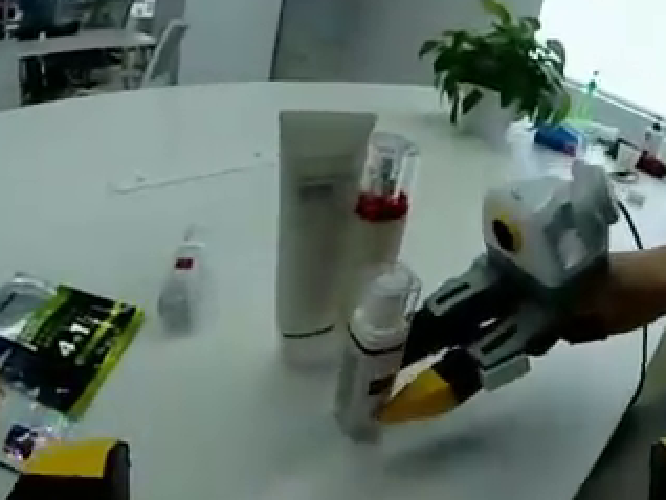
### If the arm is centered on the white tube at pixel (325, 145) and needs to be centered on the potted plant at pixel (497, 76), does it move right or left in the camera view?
right

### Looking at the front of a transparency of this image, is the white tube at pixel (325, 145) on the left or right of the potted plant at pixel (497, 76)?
left

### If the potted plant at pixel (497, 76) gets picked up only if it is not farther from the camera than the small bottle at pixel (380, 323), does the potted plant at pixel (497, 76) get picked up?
no

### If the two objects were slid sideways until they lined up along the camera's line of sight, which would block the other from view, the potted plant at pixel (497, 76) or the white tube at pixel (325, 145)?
the white tube

